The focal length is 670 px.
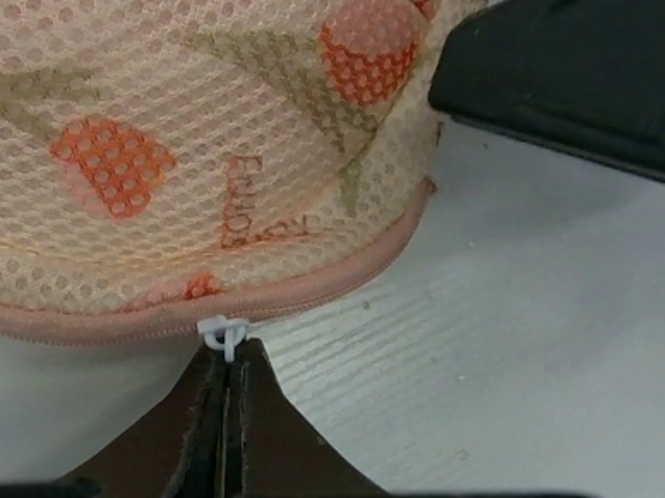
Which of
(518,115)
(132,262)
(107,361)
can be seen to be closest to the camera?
(518,115)

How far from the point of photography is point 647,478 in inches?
7.98

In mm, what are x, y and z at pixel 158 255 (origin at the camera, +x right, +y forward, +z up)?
(-33, 125, -1)

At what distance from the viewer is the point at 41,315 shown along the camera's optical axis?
117mm

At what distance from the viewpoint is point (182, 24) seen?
112 mm

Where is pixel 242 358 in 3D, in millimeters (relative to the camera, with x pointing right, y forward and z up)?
(-18, 129, -21)

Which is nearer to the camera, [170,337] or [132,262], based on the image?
[132,262]

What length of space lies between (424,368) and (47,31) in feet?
0.395

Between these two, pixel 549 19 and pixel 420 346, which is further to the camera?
pixel 420 346

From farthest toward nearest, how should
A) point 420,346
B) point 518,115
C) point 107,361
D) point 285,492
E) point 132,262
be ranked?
point 420,346
point 107,361
point 132,262
point 518,115
point 285,492

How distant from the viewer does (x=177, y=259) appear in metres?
0.126

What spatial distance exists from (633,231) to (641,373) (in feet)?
0.139

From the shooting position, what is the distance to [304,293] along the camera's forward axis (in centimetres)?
13.3

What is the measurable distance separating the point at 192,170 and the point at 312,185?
26 mm

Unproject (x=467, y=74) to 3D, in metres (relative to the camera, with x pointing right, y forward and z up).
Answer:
(0.019, 0.097, 0.025)

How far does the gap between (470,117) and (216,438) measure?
5.8 centimetres

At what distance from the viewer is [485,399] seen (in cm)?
18.3

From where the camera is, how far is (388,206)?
0.140 metres

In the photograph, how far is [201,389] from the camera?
0.361 feet

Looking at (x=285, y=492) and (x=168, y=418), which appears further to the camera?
(x=168, y=418)

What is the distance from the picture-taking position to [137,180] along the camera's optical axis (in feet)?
0.387

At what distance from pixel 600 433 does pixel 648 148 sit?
0.435 ft

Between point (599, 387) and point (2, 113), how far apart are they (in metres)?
0.171
